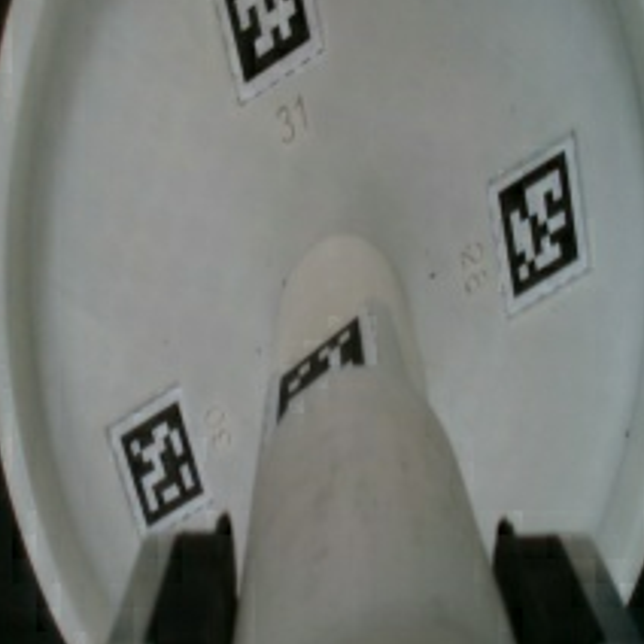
Input: Figure out whether the leg near (369, 432) or the disc near (141, 220) is nearer the camera. Tell me briefly.
Output: the leg
Input: Distance from camera: which is greater, the spot at pixel (177, 220) or the spot at pixel (390, 448)? Answer in a sentence.
Output: The spot at pixel (177, 220) is more distant.
Input: Straight-line distance, the leg near (369, 432) to the disc near (141, 220) (cm)? A rough figure will do. Answer in a sentence.
Output: My estimate is 10 centimetres.
Input: Is the spot at pixel (536, 350) in excess of 34 centimetres from the lens? (Y/N)
Output: N
Input: What's the distance to the spot at pixel (511, 119) from the camera position (cm)? A rough figure will do. Tell me briefly.
Output: 14 centimetres.
Input: Give me the depth of the spot at pixel (259, 7). I need it in cm. A rough figure will do. Tell me briefly.
Output: Estimated at 13 centimetres.
